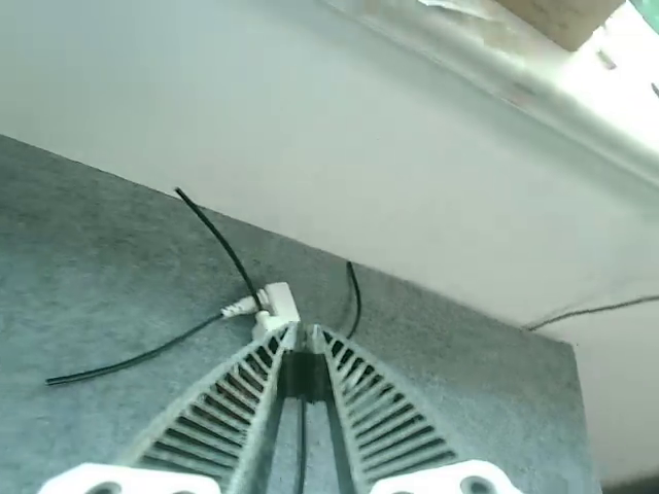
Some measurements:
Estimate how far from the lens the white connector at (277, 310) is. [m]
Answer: 0.389 m
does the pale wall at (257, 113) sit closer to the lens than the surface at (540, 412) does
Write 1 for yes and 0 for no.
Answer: 1
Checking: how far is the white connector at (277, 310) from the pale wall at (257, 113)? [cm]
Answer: 15.9 cm
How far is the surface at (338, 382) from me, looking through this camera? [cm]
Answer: 10.6 cm
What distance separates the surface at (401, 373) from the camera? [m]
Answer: 0.450 m
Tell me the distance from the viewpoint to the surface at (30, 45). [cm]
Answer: 32.3 cm
